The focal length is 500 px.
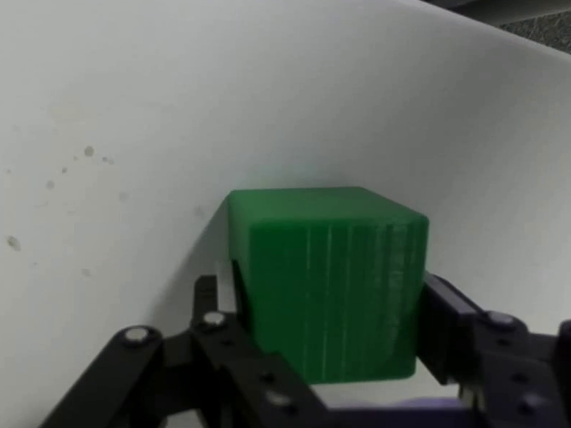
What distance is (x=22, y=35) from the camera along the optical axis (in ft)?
0.486

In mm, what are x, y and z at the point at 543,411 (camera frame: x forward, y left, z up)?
(90, -43, -34)

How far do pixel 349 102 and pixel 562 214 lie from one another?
10.3 centimetres

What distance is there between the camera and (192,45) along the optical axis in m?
0.163

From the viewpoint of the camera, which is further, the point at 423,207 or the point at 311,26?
the point at 423,207

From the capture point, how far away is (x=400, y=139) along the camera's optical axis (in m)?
0.191

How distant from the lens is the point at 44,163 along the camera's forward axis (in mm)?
158

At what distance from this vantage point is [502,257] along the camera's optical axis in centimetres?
21.5

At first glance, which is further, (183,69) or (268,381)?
(183,69)

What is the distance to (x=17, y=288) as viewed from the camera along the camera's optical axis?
16.3 centimetres

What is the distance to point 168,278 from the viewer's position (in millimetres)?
178

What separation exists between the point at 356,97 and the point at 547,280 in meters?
0.115

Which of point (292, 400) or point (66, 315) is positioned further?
point (66, 315)

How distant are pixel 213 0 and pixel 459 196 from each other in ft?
0.384

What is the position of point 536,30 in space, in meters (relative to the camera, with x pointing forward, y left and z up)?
(1.213, -0.555, 0.410)

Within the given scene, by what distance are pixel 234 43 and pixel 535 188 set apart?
13.2 cm

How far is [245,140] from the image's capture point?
0.175 meters

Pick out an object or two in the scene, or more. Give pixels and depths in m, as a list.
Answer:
- green block (333, 293): 0.146 m
